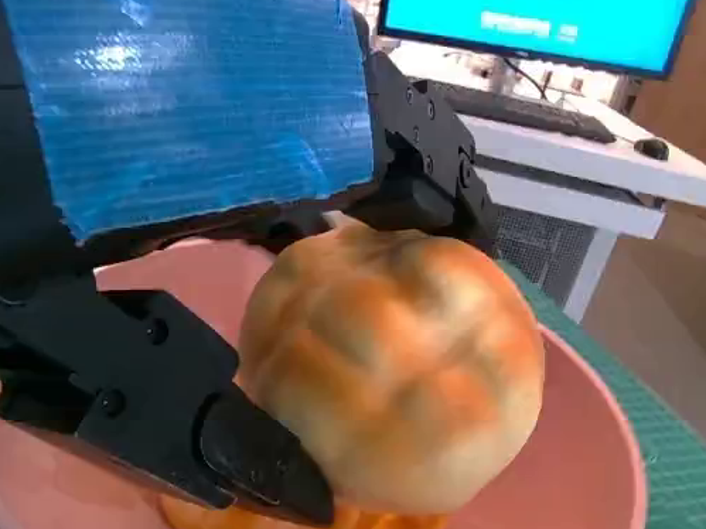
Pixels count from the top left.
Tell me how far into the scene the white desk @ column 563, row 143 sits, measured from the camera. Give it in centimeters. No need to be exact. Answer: About 100 cm
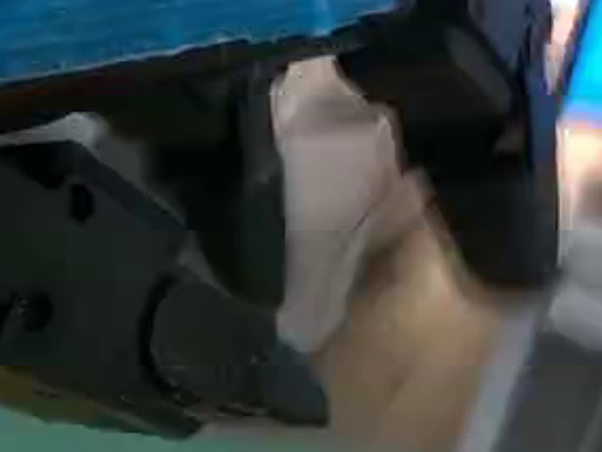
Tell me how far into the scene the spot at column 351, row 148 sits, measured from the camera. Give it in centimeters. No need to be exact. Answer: About 194 cm
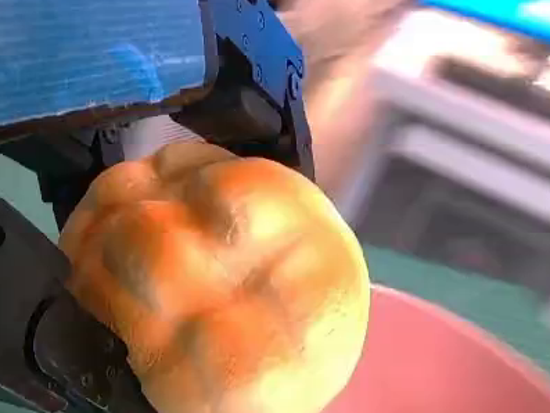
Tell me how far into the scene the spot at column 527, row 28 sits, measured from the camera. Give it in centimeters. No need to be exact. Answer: About 107 cm
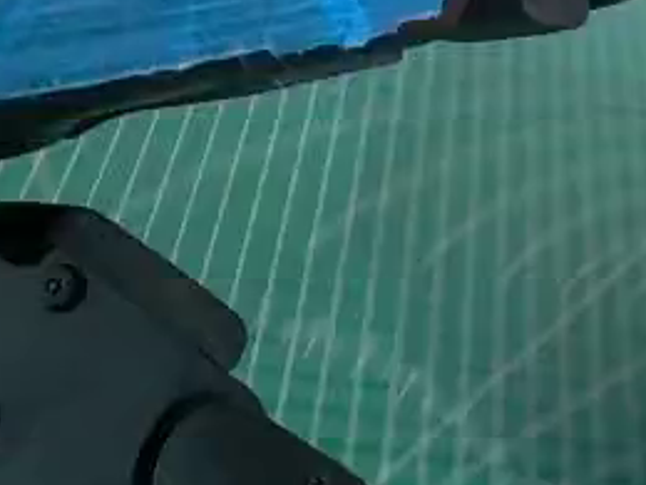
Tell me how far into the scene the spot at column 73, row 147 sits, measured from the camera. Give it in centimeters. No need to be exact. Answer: About 32 cm
